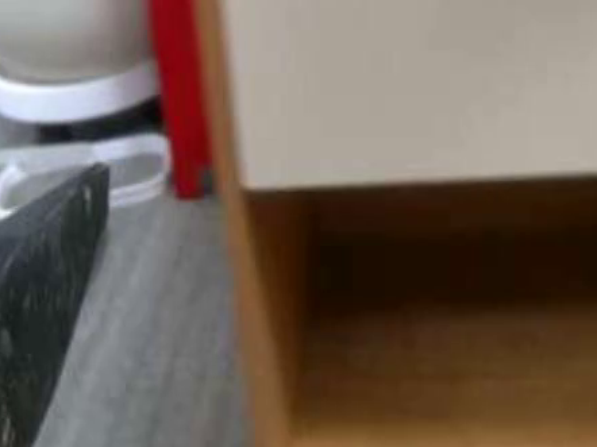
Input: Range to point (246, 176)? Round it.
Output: 35 centimeters.
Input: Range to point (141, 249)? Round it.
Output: 84 centimeters.
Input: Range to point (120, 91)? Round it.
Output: 100 centimeters.
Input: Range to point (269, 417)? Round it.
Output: 42 centimeters.
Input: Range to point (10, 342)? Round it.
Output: 9 centimeters.
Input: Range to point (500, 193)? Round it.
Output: 66 centimeters.
